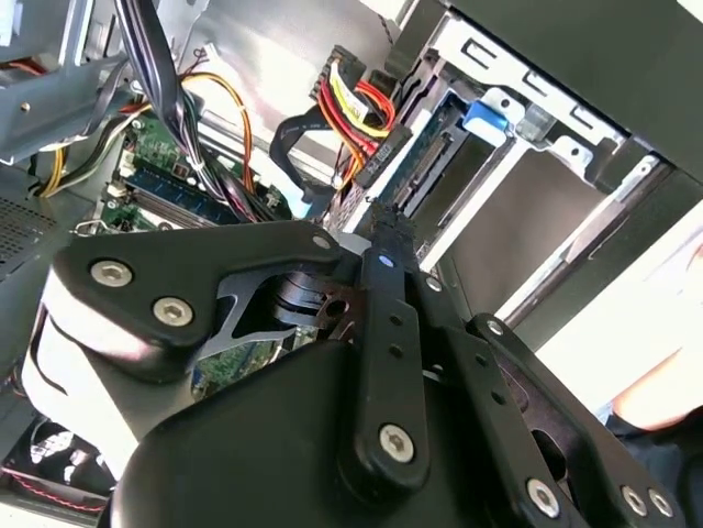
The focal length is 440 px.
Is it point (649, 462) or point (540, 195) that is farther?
point (649, 462)

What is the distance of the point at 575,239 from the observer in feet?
0.595

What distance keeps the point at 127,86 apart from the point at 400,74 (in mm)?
207

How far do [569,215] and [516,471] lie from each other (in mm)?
178

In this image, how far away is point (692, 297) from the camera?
384mm

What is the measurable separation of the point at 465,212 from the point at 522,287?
43 mm

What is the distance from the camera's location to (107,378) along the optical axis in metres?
0.066

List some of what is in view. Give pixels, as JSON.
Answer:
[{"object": "black connector carrying red-and-yellow wires", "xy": [383, 157]}]

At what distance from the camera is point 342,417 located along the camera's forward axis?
0.070 meters

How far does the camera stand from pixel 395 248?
137mm

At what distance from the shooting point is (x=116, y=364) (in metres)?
0.068

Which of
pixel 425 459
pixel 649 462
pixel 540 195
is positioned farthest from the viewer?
pixel 649 462

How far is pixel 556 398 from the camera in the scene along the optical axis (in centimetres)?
9.8

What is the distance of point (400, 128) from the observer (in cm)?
14.2

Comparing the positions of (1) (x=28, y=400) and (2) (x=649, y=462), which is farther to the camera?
(2) (x=649, y=462)

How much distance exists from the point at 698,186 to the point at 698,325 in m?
0.337

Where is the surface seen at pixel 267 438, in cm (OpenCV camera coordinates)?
(-1.2, 2.5, 6.2)

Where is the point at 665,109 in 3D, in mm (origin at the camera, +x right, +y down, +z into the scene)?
(107, -52, 146)
